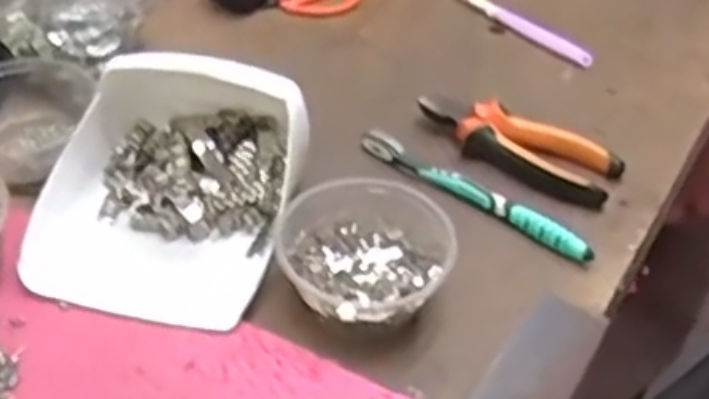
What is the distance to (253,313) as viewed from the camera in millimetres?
570

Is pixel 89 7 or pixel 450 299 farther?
pixel 89 7

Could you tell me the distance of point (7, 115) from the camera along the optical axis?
0.708 metres

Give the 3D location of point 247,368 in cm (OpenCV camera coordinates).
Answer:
(-6.2, 9.7, 54.5)

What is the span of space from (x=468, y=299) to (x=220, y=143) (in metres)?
0.199

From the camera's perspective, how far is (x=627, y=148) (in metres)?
0.711

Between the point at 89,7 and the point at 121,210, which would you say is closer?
the point at 121,210

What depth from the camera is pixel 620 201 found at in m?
0.675

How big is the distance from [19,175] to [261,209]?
17.0 cm

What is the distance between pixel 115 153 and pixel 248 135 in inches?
3.81

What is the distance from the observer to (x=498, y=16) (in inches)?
33.16

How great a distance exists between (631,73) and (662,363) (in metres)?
0.847

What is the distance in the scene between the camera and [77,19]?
707 mm

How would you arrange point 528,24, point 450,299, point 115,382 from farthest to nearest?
1. point 528,24
2. point 450,299
3. point 115,382

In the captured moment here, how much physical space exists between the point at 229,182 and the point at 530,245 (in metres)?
0.206

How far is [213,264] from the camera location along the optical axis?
601 mm

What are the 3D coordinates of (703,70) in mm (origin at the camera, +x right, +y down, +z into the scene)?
(283, -104, 790)

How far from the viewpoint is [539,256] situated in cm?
63.6

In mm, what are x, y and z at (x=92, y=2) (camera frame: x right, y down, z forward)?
(-201, -151, 726)

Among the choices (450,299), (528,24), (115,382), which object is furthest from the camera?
(528,24)

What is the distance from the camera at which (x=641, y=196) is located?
674 millimetres

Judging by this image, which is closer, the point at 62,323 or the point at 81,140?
the point at 62,323

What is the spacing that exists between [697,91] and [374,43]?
262 mm
